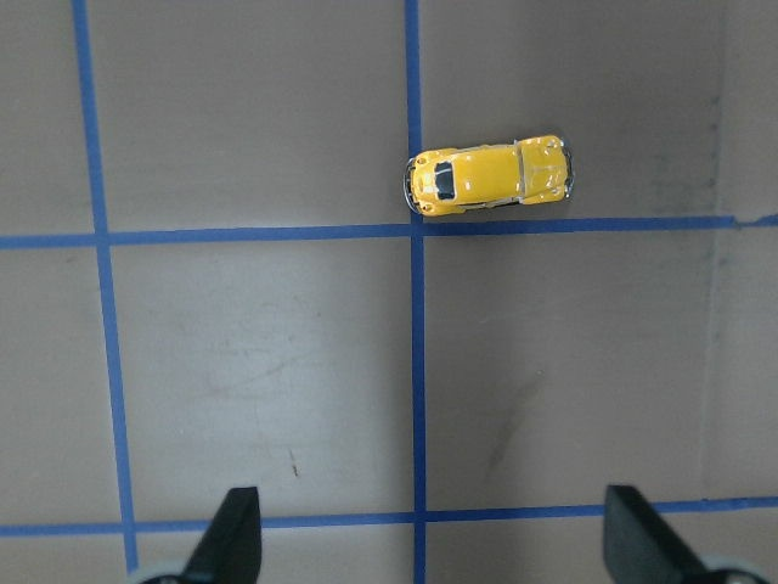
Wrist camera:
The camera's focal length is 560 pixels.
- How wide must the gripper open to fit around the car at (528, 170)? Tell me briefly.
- For the car at (528, 170), the width is 4.4cm.
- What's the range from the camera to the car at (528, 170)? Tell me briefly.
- In this image, the depth of the car at (528, 170) is roughly 40.0cm.
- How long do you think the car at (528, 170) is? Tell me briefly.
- In the real world, the longest dimension of the car at (528, 170) is about 12.5cm.
